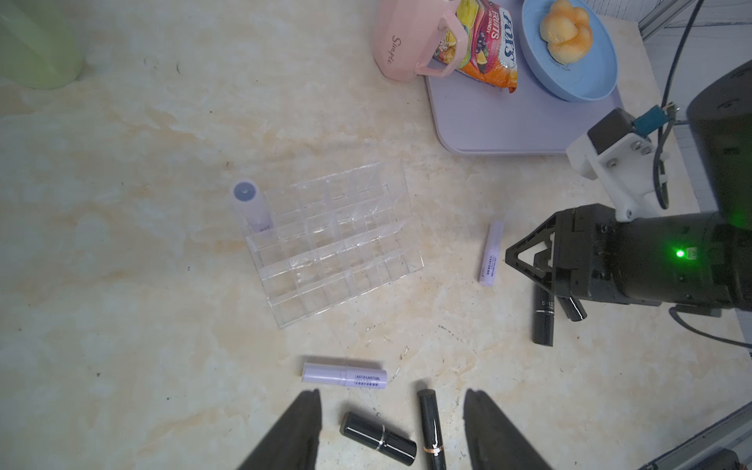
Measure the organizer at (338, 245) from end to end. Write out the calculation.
True size ≈ 17.6 cm
Endpoints: (255, 266), (411, 208)
Apparent size = √((411 - 255)² + (266 - 208)²) = 166 px
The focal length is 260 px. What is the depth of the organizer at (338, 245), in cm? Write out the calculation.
Depth = focal length × true size / apparent size = 260 × 17.6 / 166 = 27.6 cm
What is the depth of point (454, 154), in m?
0.34
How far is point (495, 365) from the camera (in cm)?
30.8
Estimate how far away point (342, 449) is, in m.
0.25
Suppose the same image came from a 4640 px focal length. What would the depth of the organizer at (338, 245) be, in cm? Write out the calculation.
Depth = focal length × true size / apparent size = 4640 × 17.6 / 166 = 492.0 cm
